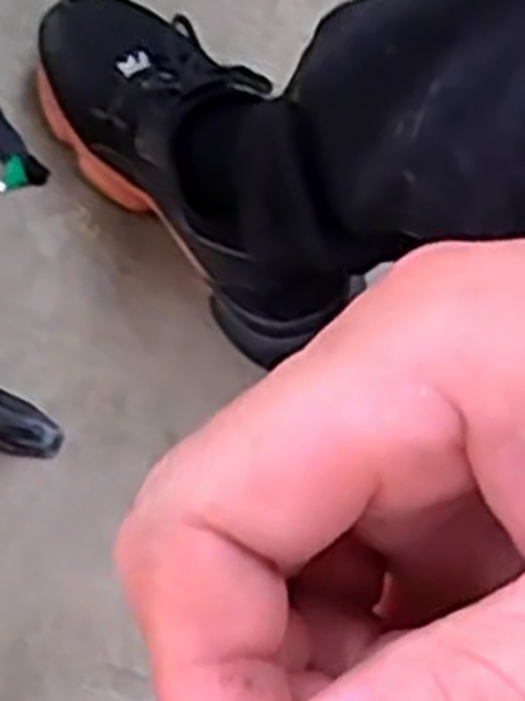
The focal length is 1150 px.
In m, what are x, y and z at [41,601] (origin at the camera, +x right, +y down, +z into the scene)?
(-0.124, 0.142, 0.645)

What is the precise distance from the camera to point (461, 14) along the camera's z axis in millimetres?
436

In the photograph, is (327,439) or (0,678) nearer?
(327,439)

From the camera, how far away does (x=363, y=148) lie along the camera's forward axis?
500 mm

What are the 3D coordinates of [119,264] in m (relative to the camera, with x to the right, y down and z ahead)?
(-0.088, -0.052, 0.723)

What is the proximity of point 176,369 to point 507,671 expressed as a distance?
0.568 meters

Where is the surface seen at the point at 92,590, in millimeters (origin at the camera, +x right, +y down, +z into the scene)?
(-96, 135, 643)

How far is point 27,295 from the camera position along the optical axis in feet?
2.362

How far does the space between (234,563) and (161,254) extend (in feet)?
1.930

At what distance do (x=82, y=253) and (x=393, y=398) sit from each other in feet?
1.997

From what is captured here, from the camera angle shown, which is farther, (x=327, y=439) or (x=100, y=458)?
(x=100, y=458)

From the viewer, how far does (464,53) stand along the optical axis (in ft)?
1.429

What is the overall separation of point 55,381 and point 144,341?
2.32 inches

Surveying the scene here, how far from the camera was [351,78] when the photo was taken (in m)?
0.493

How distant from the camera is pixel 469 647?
0.134 meters

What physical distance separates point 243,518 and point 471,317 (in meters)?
0.037

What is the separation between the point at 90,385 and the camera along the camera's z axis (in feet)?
2.257

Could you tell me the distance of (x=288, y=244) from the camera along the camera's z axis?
573 mm

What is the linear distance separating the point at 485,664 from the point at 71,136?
0.645 meters

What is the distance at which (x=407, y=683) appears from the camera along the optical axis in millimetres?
135
